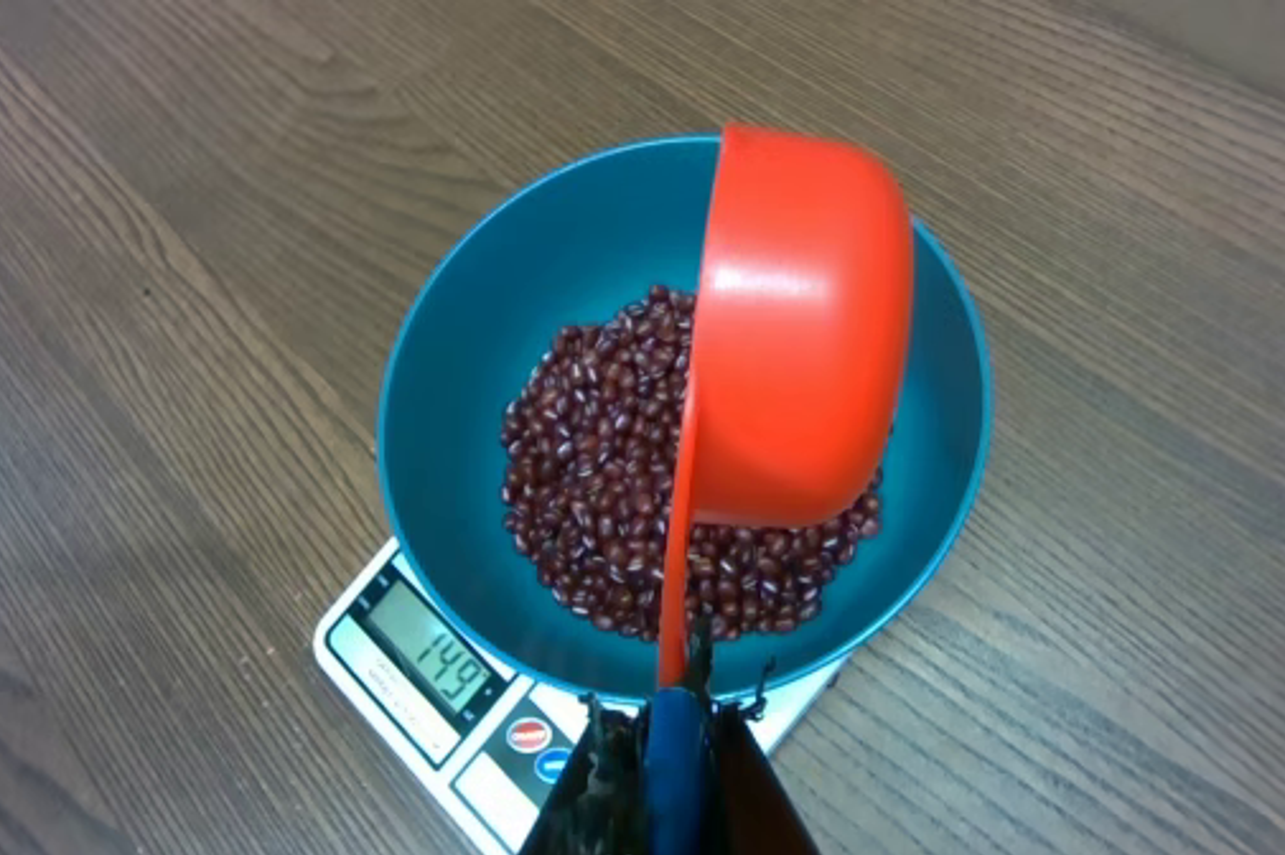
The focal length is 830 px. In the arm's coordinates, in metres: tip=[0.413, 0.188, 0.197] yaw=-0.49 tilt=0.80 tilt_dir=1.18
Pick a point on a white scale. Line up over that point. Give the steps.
White scale: at (408, 667)
Going straight down, the gripper lands at: (749, 765)
Gap right in the image ≈ -0.122 m
Gap up in the image ≈ 0.031 m
Image right, in the arm's axes = (cos(yaw), sin(yaw)) = (cos(-0.49), sin(-0.49)) = (0.882, -0.471)
Image up, in the arm's axes = (-sin(yaw), cos(yaw)) = (0.471, 0.882)
Move = gap right × image right + gap up × image up = -0.122 × (0.882, -0.471) + 0.031 × (0.471, 0.882) = (-0.093, 0.085) m
Goal = tip + move = (0.413, 0.188) + (-0.093, 0.085) = (0.320, 0.273) m
Distance to move = √((-0.093)² + 0.085²) = 0.126 m
Already lined up (within 0.02 m)? 0.126 ≥ 0.02, so no
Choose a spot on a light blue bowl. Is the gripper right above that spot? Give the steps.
Light blue bowl: at (451, 382)
Going straight down, the gripper lands at: (749, 765)
Gap right in the image ≈ -0.090 m
Gap up in the image ≈ 0.112 m
Image right, in the arm's axes = (cos(yaw), sin(yaw)) = (cos(-0.49), sin(-0.49)) = (0.882, -0.471)
Image up, in the arm's axes = (-sin(yaw), cos(yaw)) = (0.471, 0.882)
Move = gap right × image right + gap up × image up = -0.090 × (0.882, -0.471) + 0.112 × (0.471, 0.882) = (-0.027, 0.141) m
Goal = tip + move = (0.413, 0.188) + (-0.027, 0.141) = (0.386, 0.329) m
Distance to move = √((-0.027)² + 0.141²) = 0.144 m
Lined up (within 0.02 m)? 0.144 ≥ 0.02, so no
